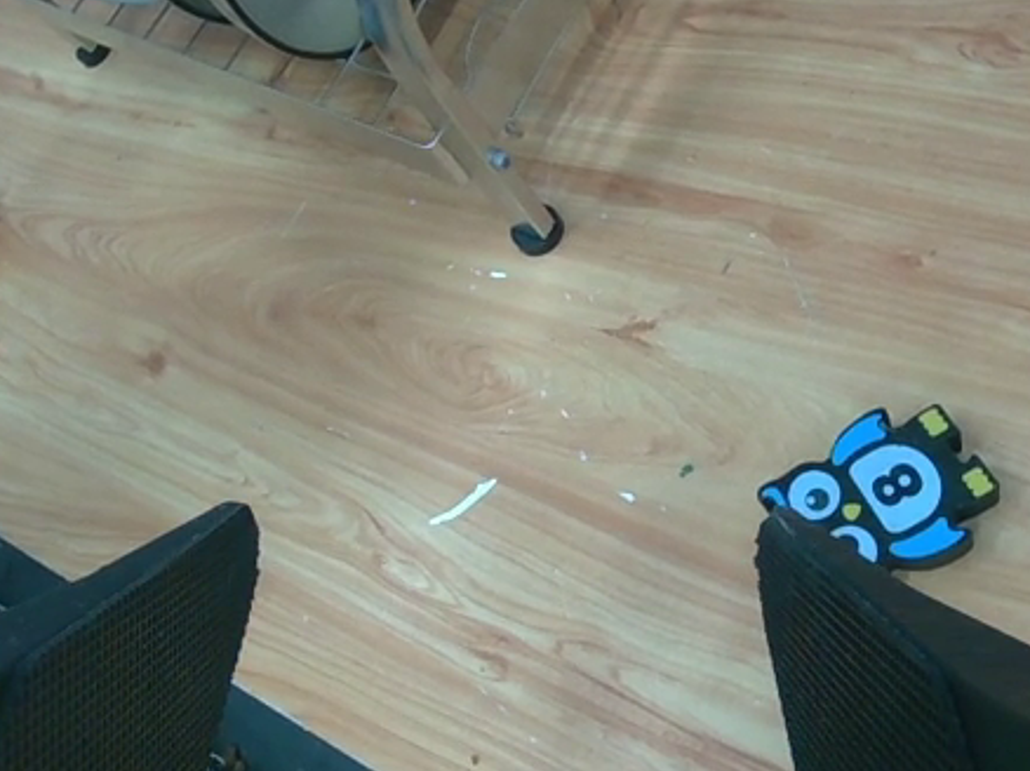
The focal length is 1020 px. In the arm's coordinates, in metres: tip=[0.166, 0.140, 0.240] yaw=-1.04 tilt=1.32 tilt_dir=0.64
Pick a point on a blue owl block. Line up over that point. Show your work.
Blue owl block: pixel (894, 487)
Going straight down, the gripper lands at: (793, 715)
Offset right in the picture: about 0.045 m
Offset up in the picture: about 0.069 m
Picture right, in the arm's axes = (cos(yaw), sin(yaw)) = (cos(-1.04), sin(-1.04)) = (0.506, -0.862)
Picture up, in the arm's axes = (-sin(yaw), cos(yaw)) = (0.862, 0.506)
Move = offset right * picture right + offset up * picture up = 0.045 * (0.506, -0.862) + 0.069 * (0.862, 0.506) = (0.082, -0.004) m
Target = tip + move = (0.166, 0.140) + (0.082, -0.004) = (0.248, 0.136) m
Length of the move = sqrt(0.082^2 + (-0.004)^2) = 0.082 m
Lined up already (within 0.02 m)? 0.082 >= 0.02, so no
